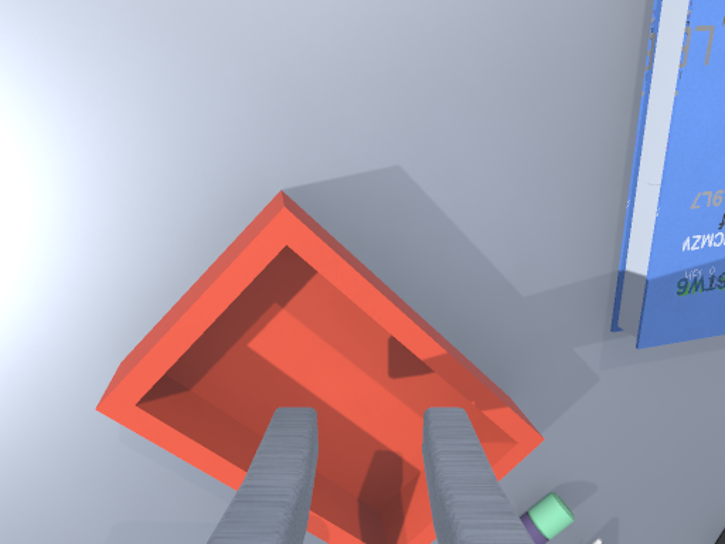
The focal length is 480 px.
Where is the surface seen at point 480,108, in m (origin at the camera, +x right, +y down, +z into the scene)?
(0.029, -0.041, 0.118)

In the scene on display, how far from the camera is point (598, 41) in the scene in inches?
4.67

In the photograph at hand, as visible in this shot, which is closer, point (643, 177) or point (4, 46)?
point (4, 46)

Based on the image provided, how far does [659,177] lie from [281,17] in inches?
4.05

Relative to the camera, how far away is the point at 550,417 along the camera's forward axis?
0.157 m

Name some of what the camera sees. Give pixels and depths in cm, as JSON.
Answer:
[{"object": "tray", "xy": [316, 367], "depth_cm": 13.0}]

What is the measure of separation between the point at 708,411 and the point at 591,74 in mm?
130

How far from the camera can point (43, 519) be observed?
133 mm

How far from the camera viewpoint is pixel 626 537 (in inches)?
7.30

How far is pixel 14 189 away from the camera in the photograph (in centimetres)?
10.5

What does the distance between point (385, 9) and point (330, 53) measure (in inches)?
0.62

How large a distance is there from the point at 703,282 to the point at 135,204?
0.502 ft

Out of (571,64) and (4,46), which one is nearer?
(4,46)

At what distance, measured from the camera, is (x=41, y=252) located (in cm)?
11.0

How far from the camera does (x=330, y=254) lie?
102 millimetres

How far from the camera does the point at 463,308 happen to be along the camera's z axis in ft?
0.449

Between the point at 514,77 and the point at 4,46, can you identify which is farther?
the point at 514,77

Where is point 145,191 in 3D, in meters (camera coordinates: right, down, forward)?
(-0.050, -0.019, 0.110)
